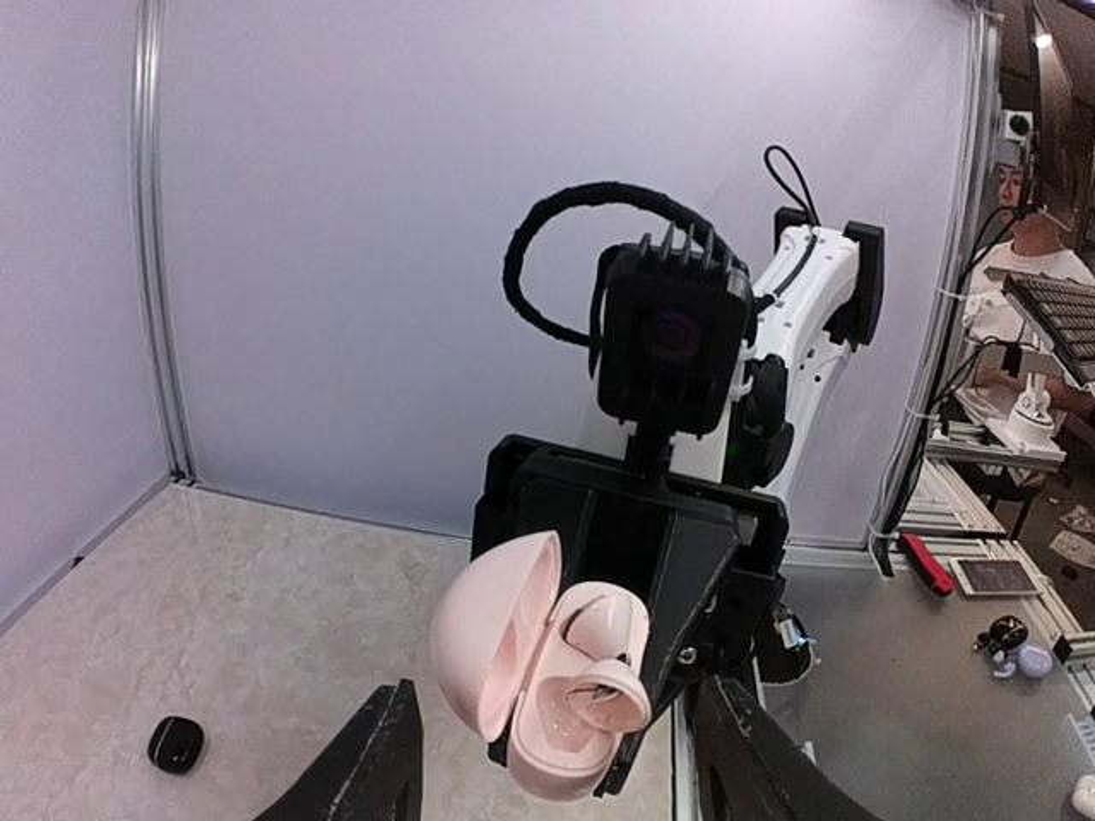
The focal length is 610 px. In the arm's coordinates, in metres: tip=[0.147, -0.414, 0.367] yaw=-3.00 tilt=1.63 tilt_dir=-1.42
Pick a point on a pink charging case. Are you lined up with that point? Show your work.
Pink charging case: pixel (534, 659)
Where the gripper would land, going straight down: (550, 769)
Error right in the image ≈ -0.004 m
Error up in the image ≈ 0.018 m
Image right, in the arm's axes = (cos(yaw), sin(yaw)) = (cos(-3.00), sin(-3.00)) = (-0.990, -0.141)
Image up, in the arm's axes = (-sin(yaw), cos(yaw)) = (0.141, -0.990)
Move = error right · image right + error up · image up = -0.004 · (-0.990, -0.141) + 0.018 · (0.141, -0.990) = (0.006, -0.017) m
Target = tip + move = (0.147, -0.414) + (0.006, -0.017) = (0.153, -0.431) m
Distance to move = √(0.006² + (-0.017)²) = 0.018 m
Lined up (within 0.02 m)? 0.018 < 0.02, so yes
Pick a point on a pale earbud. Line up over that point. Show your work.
Pale earbud: pixel (606, 693)
Where the gripper would land, going straight down: (550, 769)
Error right in the image ≈ 0.010 m
Error up in the image ≈ 0.012 m
Image right, in the arm's axes = (cos(yaw), sin(yaw)) = (cos(-3.00), sin(-3.00)) = (-0.990, -0.141)
Image up, in the arm's axes = (-sin(yaw), cos(yaw)) = (0.141, -0.990)
Move = error right · image right + error up · image up = 0.010 · (-0.990, -0.141) + 0.012 · (0.141, -0.990) = (-0.008, -0.013) m
Target = tip + move = (0.147, -0.414) + (-0.008, -0.013) = (0.139, -0.427) m
Distance to move = √((-0.008)² + (-0.013)²) = 0.015 m
Already lined up (within 0.02 m)? 0.015 < 0.02, so yes
